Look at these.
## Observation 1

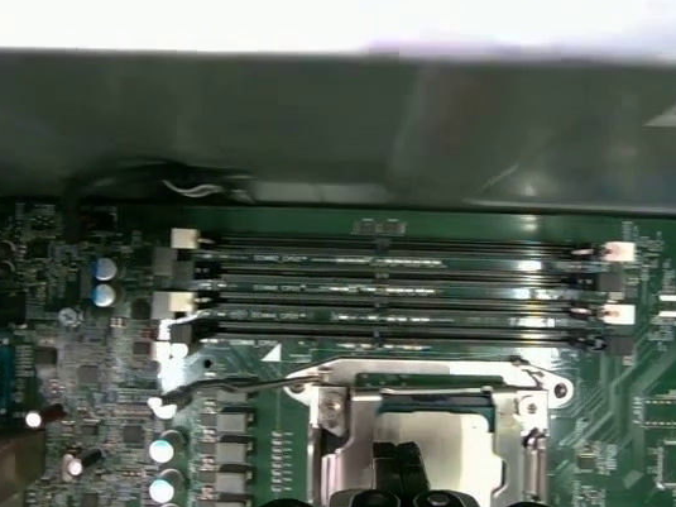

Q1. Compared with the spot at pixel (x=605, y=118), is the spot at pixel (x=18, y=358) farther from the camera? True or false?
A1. true

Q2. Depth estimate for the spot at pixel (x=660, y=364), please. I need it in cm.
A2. 17.5 centimeters

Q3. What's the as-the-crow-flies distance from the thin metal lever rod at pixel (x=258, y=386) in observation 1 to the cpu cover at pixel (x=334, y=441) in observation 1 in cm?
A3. 3.4 centimeters

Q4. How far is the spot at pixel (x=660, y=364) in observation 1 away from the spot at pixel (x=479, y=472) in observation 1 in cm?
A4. 7.7 centimeters

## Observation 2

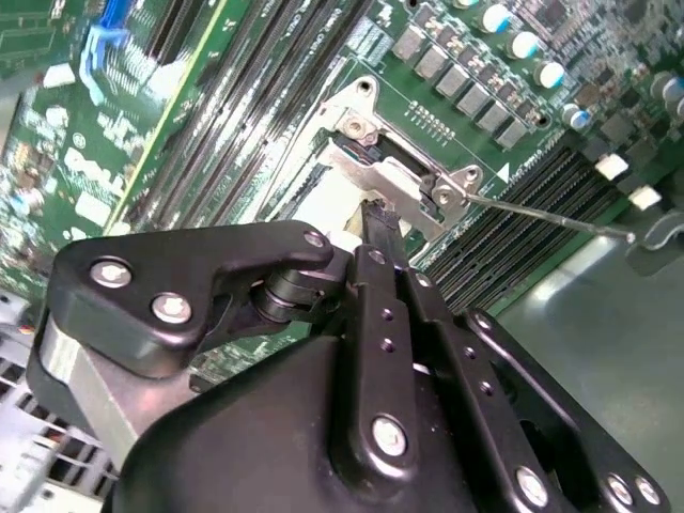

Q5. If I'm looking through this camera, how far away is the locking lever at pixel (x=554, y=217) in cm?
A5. 13.0 centimeters

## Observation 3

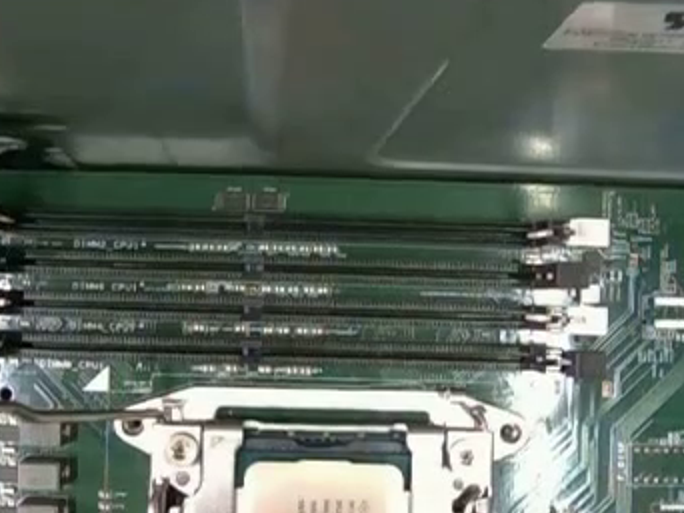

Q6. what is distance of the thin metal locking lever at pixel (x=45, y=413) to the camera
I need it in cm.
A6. 18.1 centimeters

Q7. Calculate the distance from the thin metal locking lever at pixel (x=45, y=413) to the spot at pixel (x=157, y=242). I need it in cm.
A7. 4.9 centimeters

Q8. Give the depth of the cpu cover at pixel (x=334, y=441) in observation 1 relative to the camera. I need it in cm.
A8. 17.2 centimeters

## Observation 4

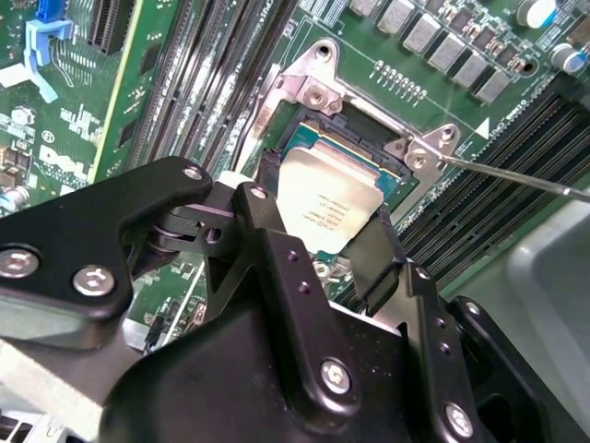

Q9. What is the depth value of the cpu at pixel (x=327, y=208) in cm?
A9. 15.0 centimeters

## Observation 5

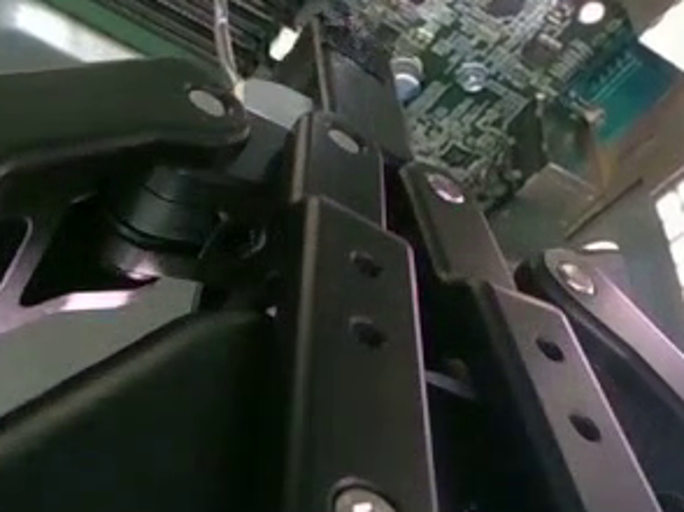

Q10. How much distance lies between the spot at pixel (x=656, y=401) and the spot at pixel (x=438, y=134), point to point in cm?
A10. 14.1 centimeters

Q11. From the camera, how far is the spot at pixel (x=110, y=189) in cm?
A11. 10.6 centimeters

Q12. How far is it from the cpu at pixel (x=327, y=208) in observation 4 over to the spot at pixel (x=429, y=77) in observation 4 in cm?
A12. 6.1 centimeters

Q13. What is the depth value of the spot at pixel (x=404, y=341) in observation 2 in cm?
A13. 8.9 centimeters

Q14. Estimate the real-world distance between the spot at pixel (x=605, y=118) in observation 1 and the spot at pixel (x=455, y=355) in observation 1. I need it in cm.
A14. 10.9 centimeters

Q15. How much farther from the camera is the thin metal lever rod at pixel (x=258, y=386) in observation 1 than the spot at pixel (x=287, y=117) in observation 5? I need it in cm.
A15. 3.1 centimeters

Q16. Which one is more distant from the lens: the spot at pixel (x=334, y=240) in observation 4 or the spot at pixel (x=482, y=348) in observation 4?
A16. the spot at pixel (x=334, y=240) in observation 4

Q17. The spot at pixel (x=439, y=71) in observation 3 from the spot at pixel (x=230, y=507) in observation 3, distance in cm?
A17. 11.7 centimeters

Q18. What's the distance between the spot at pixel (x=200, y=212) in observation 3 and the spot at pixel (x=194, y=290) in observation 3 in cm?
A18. 1.9 centimeters

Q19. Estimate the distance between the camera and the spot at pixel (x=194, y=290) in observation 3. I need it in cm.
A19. 19.5 centimeters

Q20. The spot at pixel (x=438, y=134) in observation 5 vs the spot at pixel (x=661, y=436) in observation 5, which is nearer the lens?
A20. the spot at pixel (x=661, y=436) in observation 5

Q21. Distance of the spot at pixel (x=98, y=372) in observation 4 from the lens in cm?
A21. 5.9 centimeters

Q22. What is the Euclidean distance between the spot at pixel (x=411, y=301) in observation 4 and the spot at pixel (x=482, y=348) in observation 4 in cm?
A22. 2.5 centimeters

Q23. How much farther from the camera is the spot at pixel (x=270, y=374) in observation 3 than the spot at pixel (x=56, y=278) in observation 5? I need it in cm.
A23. 8.8 centimeters

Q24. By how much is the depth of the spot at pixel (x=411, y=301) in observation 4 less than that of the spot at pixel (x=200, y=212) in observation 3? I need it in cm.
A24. 9.0 centimeters

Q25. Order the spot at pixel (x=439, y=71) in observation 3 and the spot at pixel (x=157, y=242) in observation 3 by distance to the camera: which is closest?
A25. the spot at pixel (x=439, y=71) in observation 3

